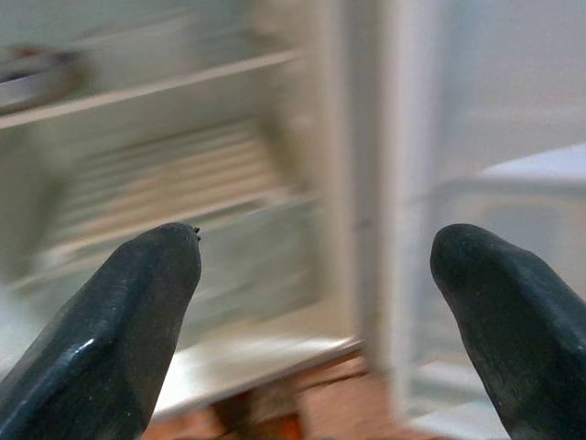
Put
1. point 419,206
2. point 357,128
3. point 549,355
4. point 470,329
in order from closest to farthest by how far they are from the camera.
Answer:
1. point 549,355
2. point 470,329
3. point 419,206
4. point 357,128

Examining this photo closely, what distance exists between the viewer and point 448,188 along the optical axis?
24.8 centimetres

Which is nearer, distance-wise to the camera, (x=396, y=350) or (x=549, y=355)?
(x=549, y=355)

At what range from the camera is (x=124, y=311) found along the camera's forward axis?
0.062 metres

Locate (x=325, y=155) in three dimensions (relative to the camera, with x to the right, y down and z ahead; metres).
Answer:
(0.030, -0.065, 0.379)

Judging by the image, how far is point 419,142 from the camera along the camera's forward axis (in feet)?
0.761

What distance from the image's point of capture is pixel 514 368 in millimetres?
70

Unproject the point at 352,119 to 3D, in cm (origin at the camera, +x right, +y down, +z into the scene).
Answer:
(5.0, -8.8, 32.8)

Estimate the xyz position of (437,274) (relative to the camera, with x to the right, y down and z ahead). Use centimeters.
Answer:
(3.8, 1.5, 10.0)

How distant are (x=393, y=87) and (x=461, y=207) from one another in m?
0.101

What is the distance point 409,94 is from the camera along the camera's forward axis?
21.0cm

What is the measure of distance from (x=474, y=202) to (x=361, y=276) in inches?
8.30

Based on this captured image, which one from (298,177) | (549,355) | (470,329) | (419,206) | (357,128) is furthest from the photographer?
(298,177)

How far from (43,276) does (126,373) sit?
48.3 cm

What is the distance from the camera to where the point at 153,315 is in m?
0.071

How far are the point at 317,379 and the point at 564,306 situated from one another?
1.866ft

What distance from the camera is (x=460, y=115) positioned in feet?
0.839

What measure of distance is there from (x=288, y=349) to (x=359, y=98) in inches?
15.77

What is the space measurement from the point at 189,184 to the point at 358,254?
0.252 meters

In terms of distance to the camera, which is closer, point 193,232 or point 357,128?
point 193,232

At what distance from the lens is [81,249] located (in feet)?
1.494

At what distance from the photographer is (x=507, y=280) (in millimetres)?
71

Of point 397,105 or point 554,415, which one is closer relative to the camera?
point 554,415
